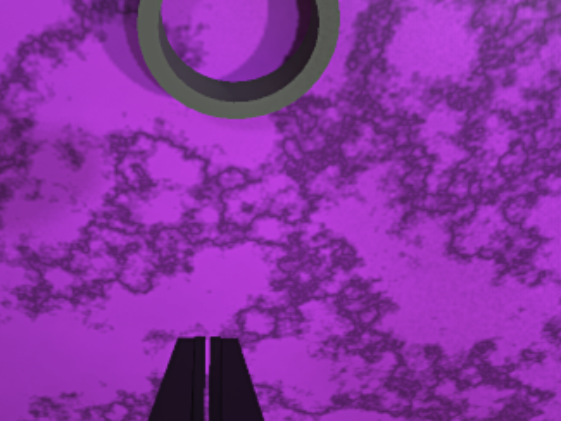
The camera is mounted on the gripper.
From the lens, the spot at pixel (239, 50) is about 0.304 metres away.
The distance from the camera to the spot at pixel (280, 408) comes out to 0.500 metres.
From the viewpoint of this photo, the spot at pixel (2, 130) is 0.317 metres away.
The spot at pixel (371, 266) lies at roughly 0.410 metres from the camera.
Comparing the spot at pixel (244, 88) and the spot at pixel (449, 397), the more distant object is the spot at pixel (449, 397).
